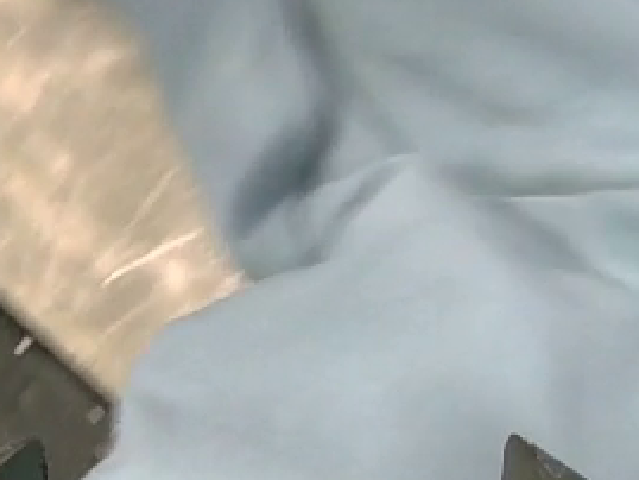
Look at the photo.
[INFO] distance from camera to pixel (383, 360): 220 millimeters
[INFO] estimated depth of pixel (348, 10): 287 millimeters
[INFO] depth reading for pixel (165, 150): 312 millimeters
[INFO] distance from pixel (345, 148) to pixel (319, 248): 41 millimeters
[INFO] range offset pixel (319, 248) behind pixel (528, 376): 44 millimeters
